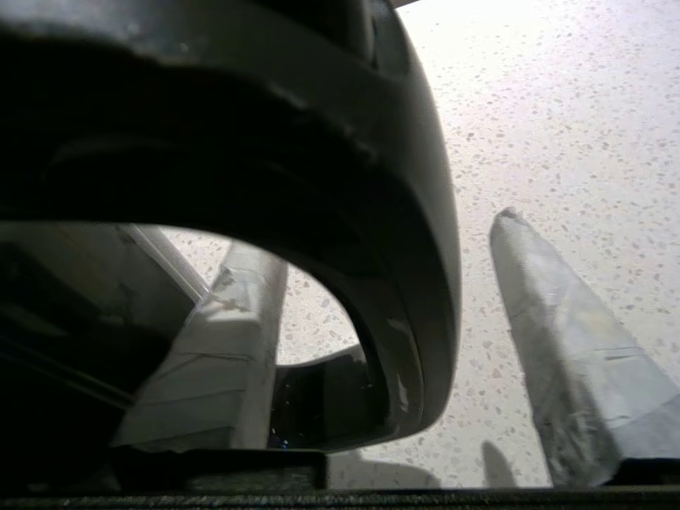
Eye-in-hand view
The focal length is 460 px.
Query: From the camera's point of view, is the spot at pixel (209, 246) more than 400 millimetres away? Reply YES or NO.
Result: NO.
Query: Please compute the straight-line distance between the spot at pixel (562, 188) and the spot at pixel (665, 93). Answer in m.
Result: Roughly 0.116 metres in a straight line.
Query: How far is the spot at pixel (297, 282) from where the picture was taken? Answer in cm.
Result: The spot at pixel (297, 282) sits about 26.5 centimetres away.
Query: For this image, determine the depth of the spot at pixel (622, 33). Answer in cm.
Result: It's about 34.1 centimetres away.
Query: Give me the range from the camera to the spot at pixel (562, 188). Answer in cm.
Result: Its depth is about 27.4 centimetres.
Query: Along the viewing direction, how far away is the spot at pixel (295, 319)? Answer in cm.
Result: It's about 25.2 centimetres away.
